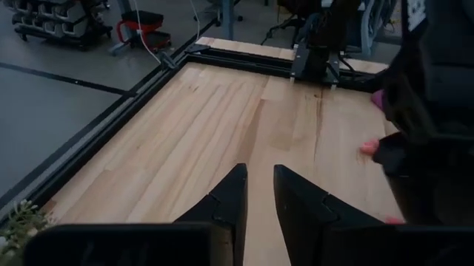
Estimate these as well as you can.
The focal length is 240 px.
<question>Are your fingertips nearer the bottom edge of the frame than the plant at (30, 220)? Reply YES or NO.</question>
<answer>NO</answer>
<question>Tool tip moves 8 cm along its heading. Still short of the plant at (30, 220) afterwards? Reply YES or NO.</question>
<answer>NO</answer>
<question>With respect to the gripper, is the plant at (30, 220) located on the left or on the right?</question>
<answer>left</answer>
